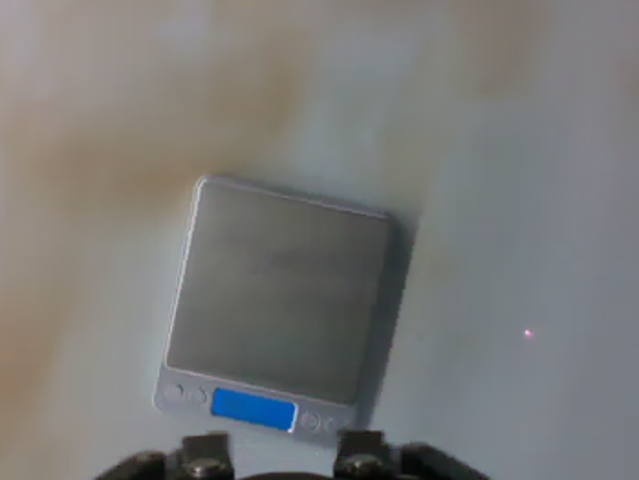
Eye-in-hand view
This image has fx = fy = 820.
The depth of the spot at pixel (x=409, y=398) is 44.3 centimetres.
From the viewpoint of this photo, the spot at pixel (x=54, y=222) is 43.3 centimetres away.
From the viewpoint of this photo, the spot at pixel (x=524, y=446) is 44.5 centimetres away.
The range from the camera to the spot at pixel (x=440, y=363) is 44.1 centimetres.
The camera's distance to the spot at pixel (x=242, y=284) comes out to 42.7 centimetres.
